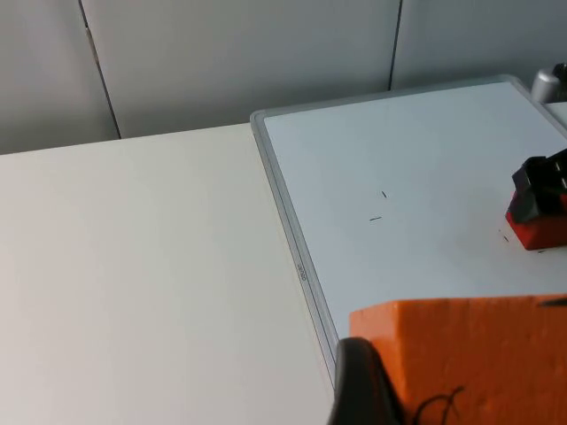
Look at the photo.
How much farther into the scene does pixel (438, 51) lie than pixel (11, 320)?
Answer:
About 25 cm further away.
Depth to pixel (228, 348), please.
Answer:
Approximately 49 cm.
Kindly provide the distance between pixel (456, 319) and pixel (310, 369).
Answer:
About 39 cm.
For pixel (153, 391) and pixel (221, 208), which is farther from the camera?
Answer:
My answer is pixel (221, 208).
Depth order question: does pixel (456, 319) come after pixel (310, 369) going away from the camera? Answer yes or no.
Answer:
no
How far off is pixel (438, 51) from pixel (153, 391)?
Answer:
Looks like 59 cm.
